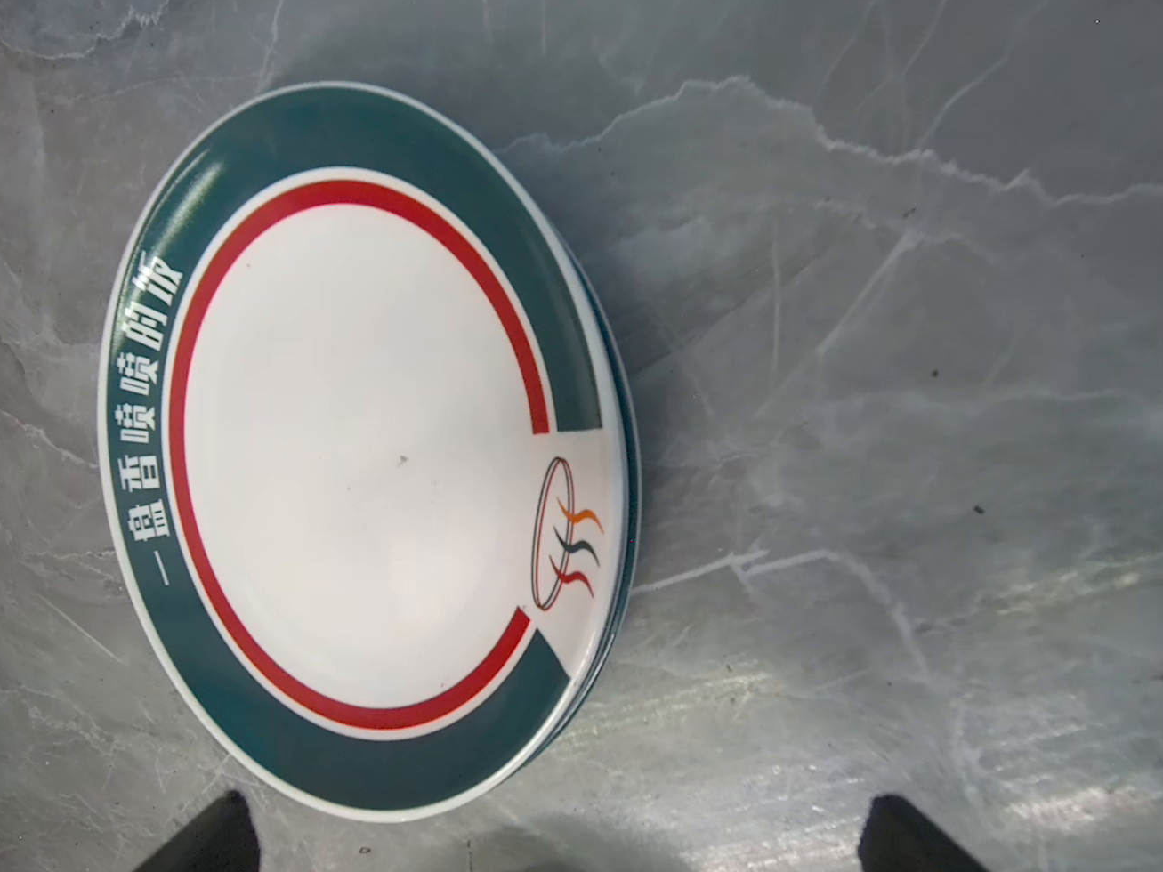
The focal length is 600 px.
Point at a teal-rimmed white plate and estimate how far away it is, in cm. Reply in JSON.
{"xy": [365, 418], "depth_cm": 17.4}
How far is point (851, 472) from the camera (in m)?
0.137
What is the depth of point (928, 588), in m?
0.133
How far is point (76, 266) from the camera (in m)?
0.244
